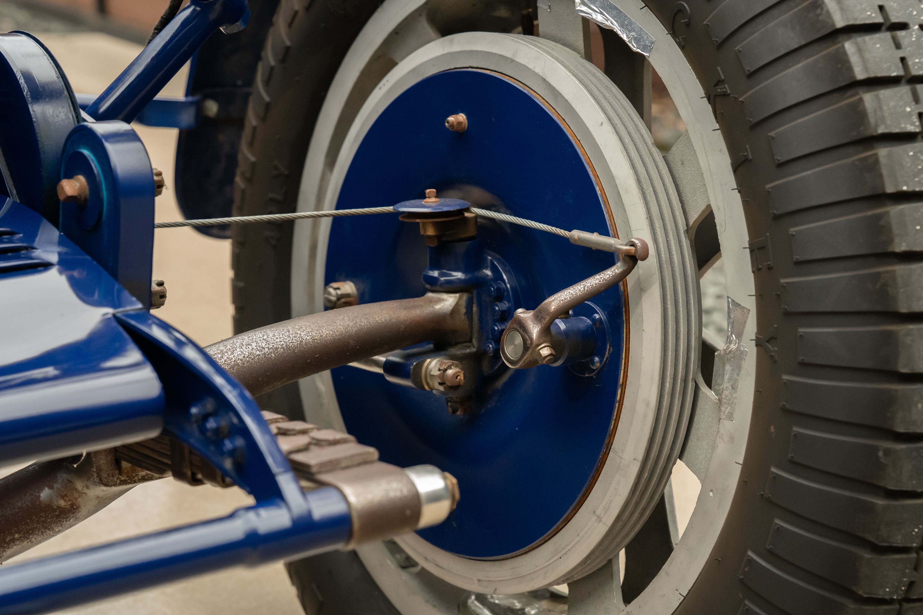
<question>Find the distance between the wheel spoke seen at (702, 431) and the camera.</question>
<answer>813 millimetres.</answer>
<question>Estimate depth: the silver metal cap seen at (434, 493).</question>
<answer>651 millimetres.</answer>
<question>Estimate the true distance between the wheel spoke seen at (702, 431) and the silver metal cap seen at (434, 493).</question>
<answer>224 millimetres.</answer>
